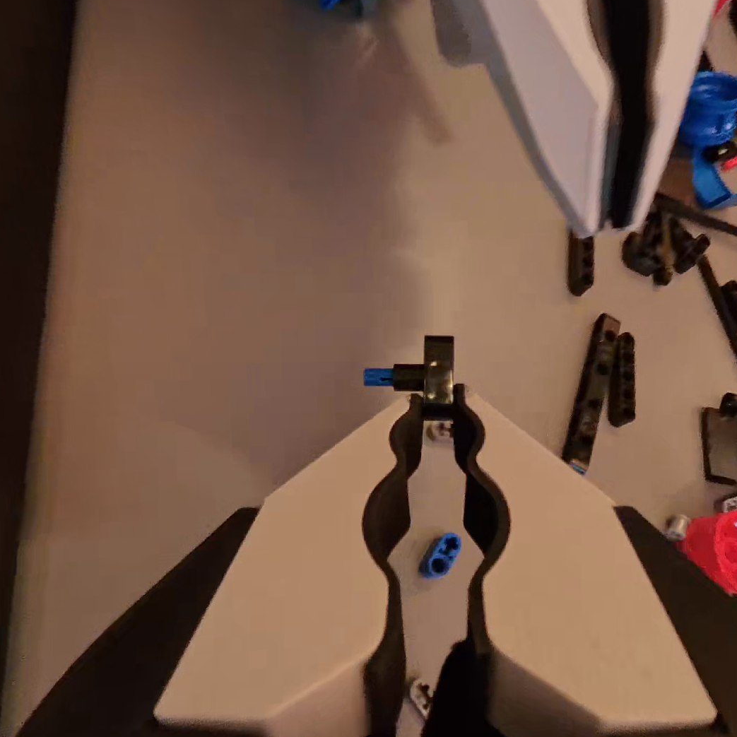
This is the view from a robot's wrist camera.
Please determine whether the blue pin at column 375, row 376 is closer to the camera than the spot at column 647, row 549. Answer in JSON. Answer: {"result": false}
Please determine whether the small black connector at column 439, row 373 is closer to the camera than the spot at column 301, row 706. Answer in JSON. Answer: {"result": false}
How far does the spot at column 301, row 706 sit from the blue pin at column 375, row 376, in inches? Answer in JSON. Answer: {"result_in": 4}
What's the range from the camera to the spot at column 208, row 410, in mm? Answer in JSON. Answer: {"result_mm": 177}
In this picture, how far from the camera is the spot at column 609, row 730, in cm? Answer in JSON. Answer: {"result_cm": 5}
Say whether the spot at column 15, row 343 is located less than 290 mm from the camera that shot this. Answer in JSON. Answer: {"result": true}
